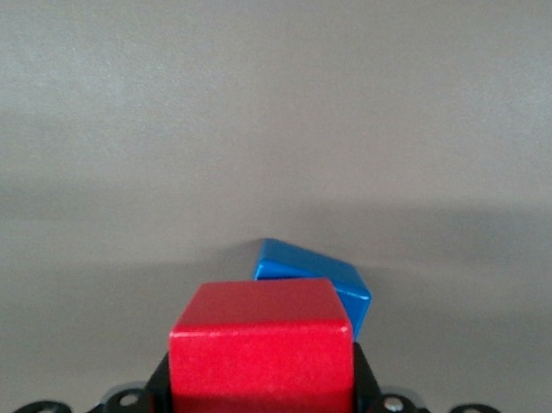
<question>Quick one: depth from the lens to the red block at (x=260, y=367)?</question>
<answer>Roughly 12.4 cm from the viewpoint.</answer>
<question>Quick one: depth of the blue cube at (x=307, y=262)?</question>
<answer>Roughly 20.4 cm from the viewpoint.</answer>
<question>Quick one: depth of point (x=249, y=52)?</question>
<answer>Roughly 21.4 cm from the viewpoint.</answer>
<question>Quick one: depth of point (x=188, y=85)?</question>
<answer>Roughly 21.7 cm from the viewpoint.</answer>
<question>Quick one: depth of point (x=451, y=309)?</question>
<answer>Roughly 22.9 cm from the viewpoint.</answer>
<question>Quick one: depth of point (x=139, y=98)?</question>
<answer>Roughly 21.9 cm from the viewpoint.</answer>
